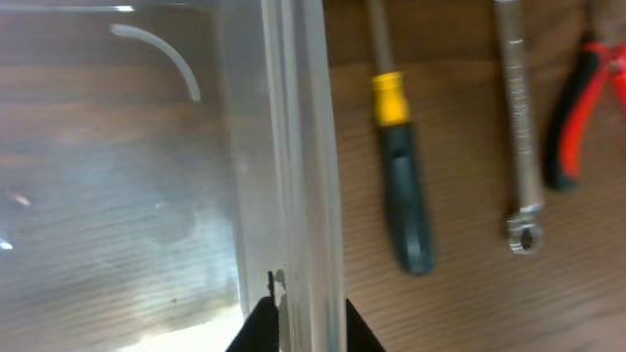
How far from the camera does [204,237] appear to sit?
0.564 feet

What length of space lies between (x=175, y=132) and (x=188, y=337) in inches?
3.80

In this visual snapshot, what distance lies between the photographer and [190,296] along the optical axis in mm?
174

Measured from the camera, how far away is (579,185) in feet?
0.776

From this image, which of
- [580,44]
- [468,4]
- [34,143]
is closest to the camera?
[34,143]

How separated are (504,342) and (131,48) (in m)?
0.263

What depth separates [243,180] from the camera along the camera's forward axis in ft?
0.562

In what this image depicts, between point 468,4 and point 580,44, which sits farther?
point 580,44

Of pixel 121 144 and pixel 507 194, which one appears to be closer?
pixel 121 144

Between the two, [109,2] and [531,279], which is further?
[531,279]

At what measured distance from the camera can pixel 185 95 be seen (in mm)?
161

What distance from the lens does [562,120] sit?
214 millimetres

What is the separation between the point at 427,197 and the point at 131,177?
146 millimetres

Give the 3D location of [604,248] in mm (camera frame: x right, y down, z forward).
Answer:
(191, 47, 251)

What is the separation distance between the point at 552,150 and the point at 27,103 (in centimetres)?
25.6

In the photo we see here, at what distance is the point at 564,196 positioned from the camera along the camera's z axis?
0.768 ft

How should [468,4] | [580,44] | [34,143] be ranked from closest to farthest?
[34,143] → [468,4] → [580,44]

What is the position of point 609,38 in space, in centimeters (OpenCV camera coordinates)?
(17.1, -8.0, 22.6)

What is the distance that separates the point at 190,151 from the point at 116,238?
49 mm

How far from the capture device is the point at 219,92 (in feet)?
0.542

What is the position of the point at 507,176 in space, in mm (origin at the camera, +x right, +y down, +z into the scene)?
(110, 0, 219)

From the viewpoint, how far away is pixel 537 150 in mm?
222
